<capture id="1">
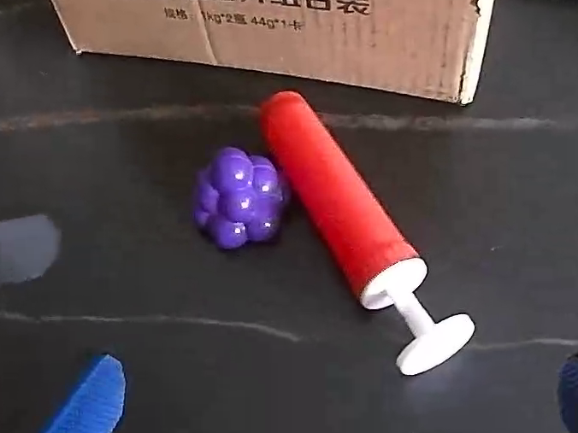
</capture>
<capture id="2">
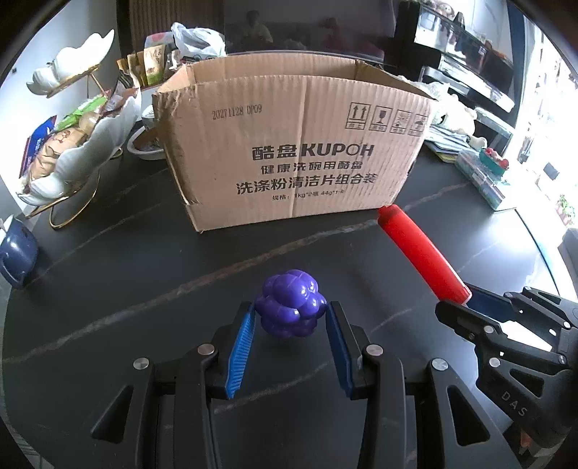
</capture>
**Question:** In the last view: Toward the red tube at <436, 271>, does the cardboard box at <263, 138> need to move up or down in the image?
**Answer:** Down

